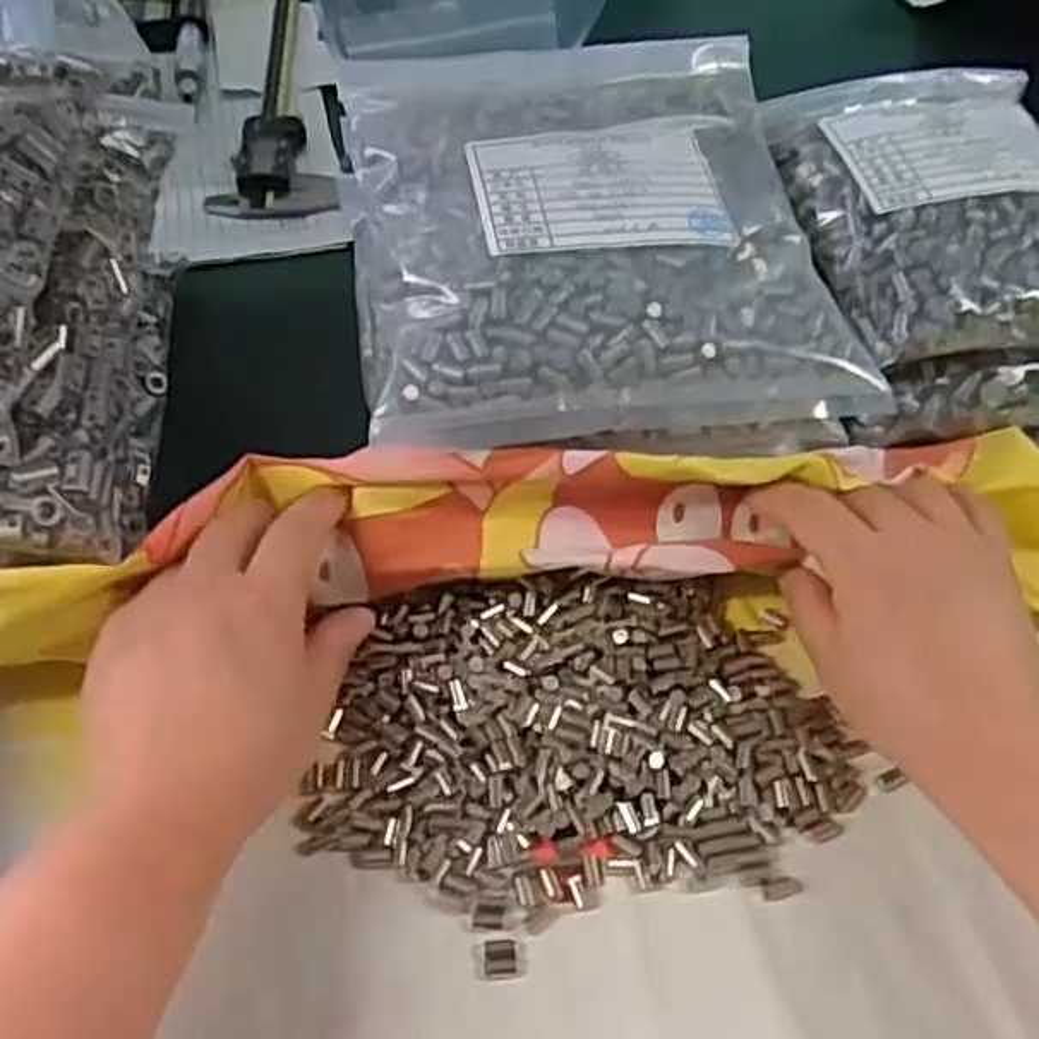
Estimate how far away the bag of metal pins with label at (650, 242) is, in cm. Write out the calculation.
Edges: (363, 384), (889, 384)
Actual span ≈ 22.2 cm
Span in pixels = 889 - 363 = 526 px
Focal length ≈ 1020 px
Distance from the camera = focal length · actual span / span in pixels = 1020 · 22.2 / 526 = 43.0 cm
